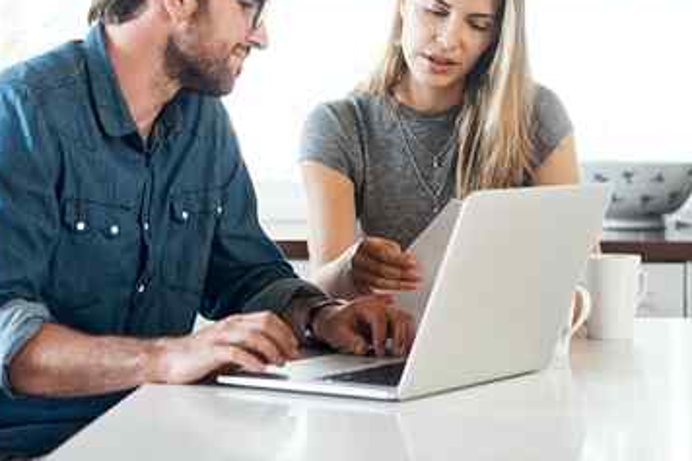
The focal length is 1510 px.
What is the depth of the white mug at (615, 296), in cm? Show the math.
Edges: (615, 253), (614, 340)
Actual size ≈ 11.1 cm
Apparent size = √((615 - 614)² + (340 - 253)²) = 87 px
Depth = focal length · actual size / apparent size = 1510 · 11.1 / 87 = 192.7 cm
